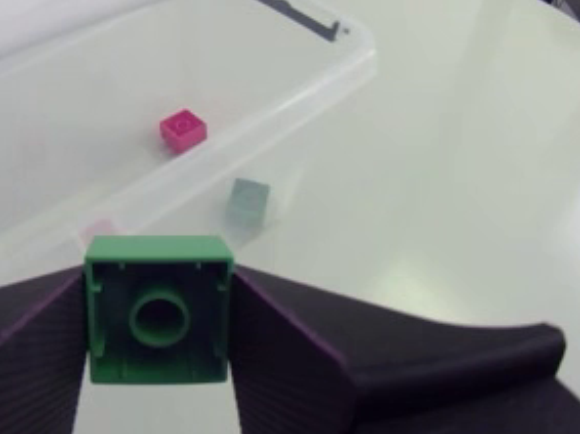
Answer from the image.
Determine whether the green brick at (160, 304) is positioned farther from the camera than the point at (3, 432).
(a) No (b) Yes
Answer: (b)
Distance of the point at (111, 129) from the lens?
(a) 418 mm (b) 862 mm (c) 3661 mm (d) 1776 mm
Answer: (a)
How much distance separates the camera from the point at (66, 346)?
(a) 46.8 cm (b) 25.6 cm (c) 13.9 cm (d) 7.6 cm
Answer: (d)
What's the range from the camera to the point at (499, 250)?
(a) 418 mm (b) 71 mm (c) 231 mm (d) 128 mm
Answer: (a)
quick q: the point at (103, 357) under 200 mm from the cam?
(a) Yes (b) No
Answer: (a)
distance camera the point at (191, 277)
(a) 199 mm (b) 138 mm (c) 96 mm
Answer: (c)
